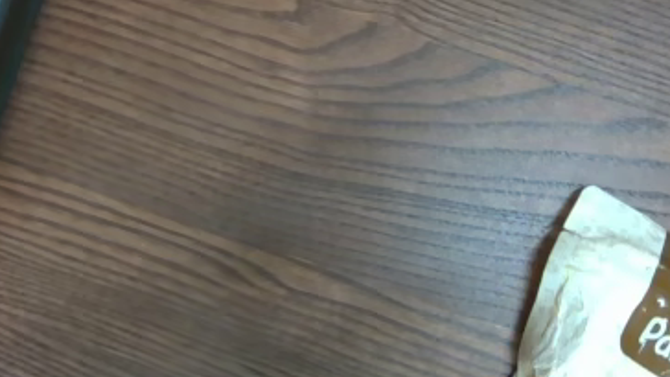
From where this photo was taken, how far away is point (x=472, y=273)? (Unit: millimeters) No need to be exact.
Approx. 281 millimetres
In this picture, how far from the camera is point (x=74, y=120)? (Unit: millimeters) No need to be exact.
Approx. 304 millimetres
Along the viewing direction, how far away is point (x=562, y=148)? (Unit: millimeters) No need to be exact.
Approx. 282 millimetres
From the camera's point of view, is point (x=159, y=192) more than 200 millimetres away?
Yes
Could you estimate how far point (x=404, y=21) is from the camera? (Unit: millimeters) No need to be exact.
Approx. 294 millimetres
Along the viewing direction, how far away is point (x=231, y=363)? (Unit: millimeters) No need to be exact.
Approx. 287 millimetres
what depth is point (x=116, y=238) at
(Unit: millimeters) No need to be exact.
Approx. 297 millimetres
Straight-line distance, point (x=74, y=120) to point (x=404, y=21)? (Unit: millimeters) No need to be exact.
Approx. 167 millimetres
